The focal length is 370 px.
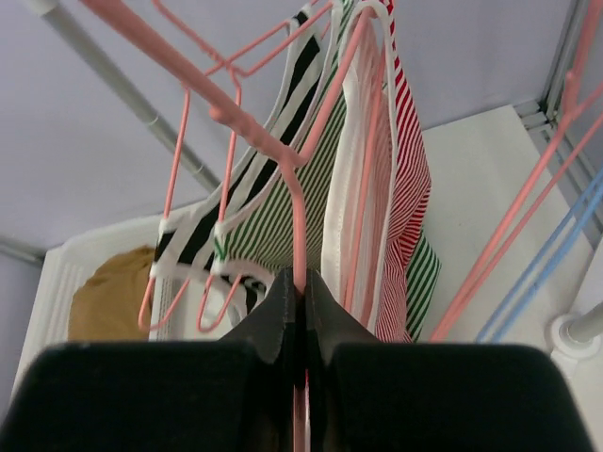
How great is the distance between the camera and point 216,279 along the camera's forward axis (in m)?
0.386

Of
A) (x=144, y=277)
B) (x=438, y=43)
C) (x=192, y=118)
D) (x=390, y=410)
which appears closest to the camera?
(x=390, y=410)

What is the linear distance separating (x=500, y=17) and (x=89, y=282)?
31.95 inches

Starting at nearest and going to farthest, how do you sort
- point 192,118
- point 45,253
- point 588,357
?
point 588,357 < point 192,118 < point 45,253

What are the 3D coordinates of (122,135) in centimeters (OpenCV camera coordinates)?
(-31.2, -16.2, 62.4)

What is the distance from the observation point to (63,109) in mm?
563

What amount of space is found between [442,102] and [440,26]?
156 mm

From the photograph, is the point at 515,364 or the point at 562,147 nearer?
the point at 515,364

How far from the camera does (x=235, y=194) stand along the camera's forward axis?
33.3 cm

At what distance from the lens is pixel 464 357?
0.108 feet

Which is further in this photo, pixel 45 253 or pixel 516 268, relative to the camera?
pixel 45 253

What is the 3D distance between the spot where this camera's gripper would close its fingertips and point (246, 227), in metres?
0.181

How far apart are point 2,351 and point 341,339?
1.015 metres

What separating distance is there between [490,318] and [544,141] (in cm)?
34.4

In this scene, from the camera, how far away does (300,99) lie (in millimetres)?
369

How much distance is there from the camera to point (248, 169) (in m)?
0.345

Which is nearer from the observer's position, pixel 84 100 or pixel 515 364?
pixel 515 364

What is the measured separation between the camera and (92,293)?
66.7 cm

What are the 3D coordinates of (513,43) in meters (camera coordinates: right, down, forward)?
(0.324, -0.289, 0.566)

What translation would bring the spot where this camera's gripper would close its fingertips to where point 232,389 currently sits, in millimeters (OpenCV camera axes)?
(-5, -5, -117)

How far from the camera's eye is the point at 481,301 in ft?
1.791

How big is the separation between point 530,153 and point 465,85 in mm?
160

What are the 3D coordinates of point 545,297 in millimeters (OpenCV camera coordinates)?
(343, 96, 522)

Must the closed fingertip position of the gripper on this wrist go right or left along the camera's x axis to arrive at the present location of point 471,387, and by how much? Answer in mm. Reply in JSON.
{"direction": "right", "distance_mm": 16}

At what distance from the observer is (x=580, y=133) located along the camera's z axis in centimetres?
62.0

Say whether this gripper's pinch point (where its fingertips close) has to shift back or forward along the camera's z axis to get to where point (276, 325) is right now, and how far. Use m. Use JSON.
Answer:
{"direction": "back", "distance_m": 0.060}

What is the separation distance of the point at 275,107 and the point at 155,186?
470 millimetres
